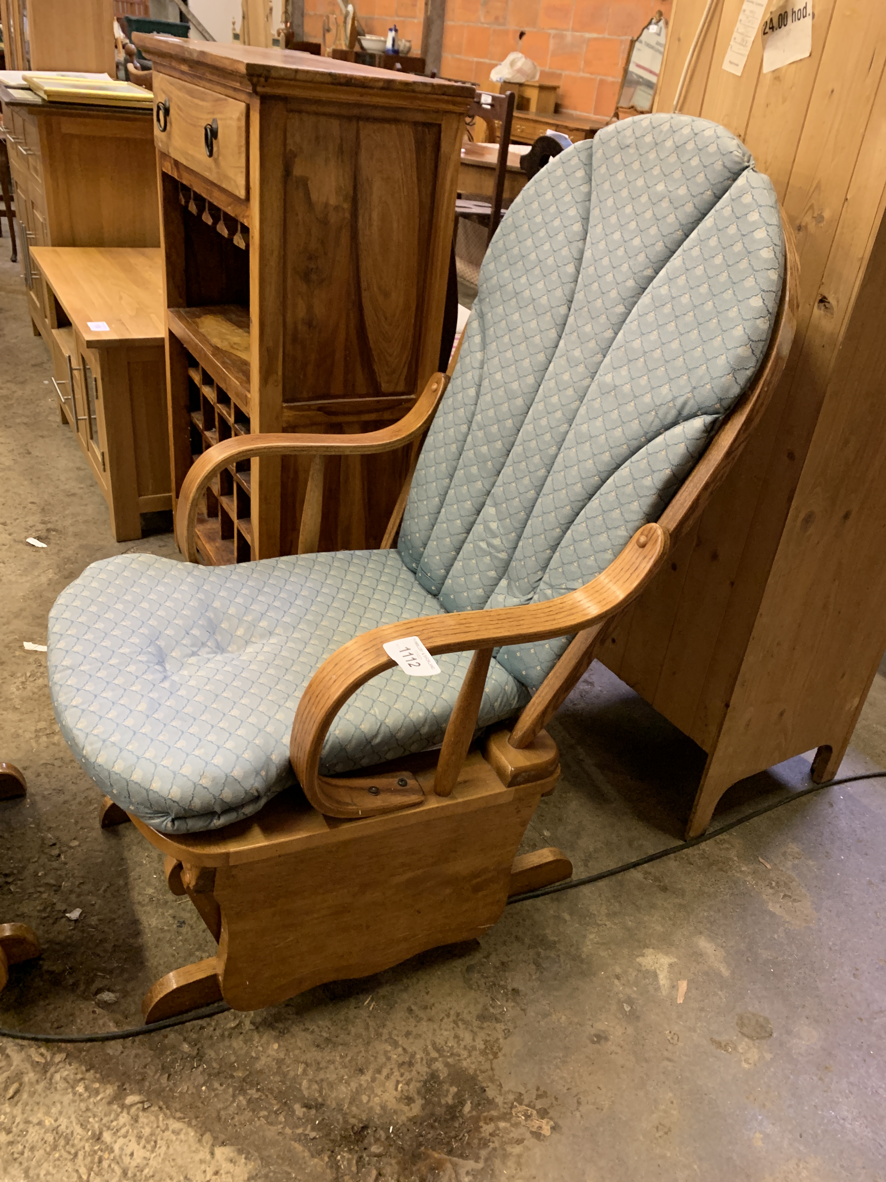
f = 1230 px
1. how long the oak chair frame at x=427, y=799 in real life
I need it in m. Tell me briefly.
1.15 m, roughly.
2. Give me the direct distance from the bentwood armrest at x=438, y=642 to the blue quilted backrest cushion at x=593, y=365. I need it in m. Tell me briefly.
Estimated: 0.45 m.
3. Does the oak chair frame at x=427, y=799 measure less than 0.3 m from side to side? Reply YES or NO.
NO.
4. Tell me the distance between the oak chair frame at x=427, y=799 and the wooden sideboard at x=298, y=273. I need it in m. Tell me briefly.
About 0.74 m.
